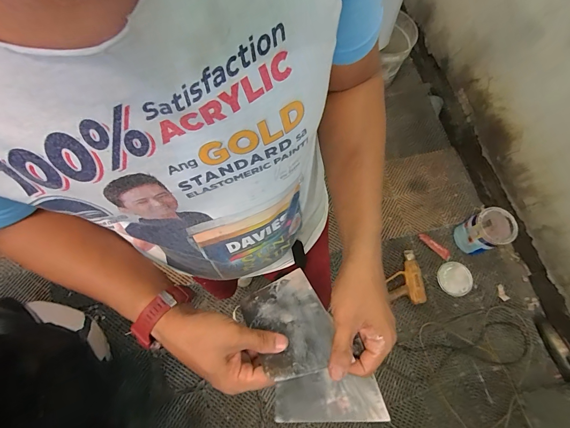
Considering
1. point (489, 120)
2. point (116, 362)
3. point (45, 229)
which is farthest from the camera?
point (489, 120)

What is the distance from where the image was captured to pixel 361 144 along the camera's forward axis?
15.36 inches

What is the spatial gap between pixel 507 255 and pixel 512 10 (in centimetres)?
117.6

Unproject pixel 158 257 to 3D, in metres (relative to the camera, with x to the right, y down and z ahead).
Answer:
(-0.173, 0.059, 0.437)

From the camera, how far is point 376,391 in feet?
1.194

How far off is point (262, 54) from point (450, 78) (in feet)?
6.682

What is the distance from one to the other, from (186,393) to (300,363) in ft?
3.829

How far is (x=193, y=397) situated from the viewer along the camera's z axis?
1.295 m

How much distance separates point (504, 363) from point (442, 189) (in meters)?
0.806

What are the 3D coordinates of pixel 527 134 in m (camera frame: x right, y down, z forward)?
(1.138, -0.374, 1.505)

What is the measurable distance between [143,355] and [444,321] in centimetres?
130.7

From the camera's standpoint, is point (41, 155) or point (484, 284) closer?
point (41, 155)

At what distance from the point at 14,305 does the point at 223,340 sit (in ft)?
3.461

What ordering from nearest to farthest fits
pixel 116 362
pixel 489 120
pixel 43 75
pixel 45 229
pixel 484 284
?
pixel 43 75 < pixel 45 229 < pixel 116 362 < pixel 484 284 < pixel 489 120

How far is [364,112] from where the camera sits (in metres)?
0.390

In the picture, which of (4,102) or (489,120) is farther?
(489,120)

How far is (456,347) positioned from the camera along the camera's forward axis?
135.6cm

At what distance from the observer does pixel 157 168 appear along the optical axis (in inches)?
10.40

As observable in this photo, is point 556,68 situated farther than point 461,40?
No

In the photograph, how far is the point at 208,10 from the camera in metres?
0.190

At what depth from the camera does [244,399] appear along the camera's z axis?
1.298m

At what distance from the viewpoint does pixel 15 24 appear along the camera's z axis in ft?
0.551

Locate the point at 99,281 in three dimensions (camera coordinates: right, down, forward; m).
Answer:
(-0.213, 0.078, 0.368)
